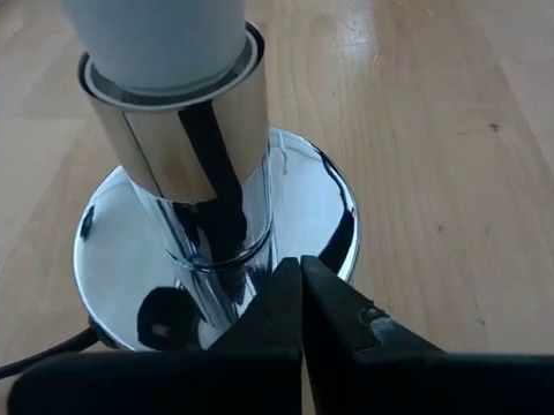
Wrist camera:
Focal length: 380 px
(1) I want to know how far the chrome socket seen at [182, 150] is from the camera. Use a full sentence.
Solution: Looking through the camera, the chrome socket seen at [182, 150] is about 2.9 inches away.
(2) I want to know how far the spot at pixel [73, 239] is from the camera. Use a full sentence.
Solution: Looking through the camera, the spot at pixel [73, 239] is about 5.4 inches away.
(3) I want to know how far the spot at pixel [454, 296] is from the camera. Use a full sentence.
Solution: Looking through the camera, the spot at pixel [454, 296] is about 4.8 inches away.
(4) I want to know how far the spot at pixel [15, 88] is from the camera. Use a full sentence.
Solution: Looking through the camera, the spot at pixel [15, 88] is about 7.7 inches away.
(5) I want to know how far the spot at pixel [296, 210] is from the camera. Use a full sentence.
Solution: Looking through the camera, the spot at pixel [296, 210] is about 5.2 inches away.
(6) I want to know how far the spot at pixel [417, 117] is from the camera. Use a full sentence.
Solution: Looking through the camera, the spot at pixel [417, 117] is about 6.9 inches away.
